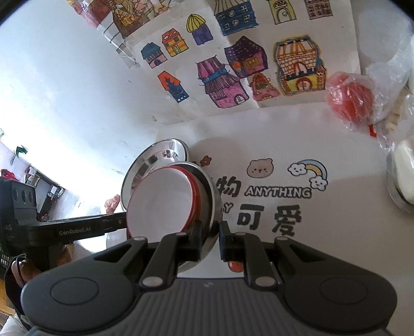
> I'd like the distance from the camera to point (48, 223). Roughly is fine. Tell me briefly.
The depth of point (48, 223) is 134 mm.
> I'd like the distance from the camera to the steel bowl located at (213, 202). Roughly is fine. Tell me briefly.
The depth of the steel bowl located at (213, 202) is 159 mm.
> I'd like the distance from the camera to point (359, 115). Roughly is fine. Tell me briefly.
The depth of point (359, 115) is 177 mm.
> I'd like the distance from the camera to point (221, 147). Roughly is fine. Tell me briefly.
The depth of point (221, 147) is 326 mm.
> I'd like the distance from the camera to point (195, 86). Roughly is fine. Tell me briefly.
The depth of point (195, 86) is 335 mm.
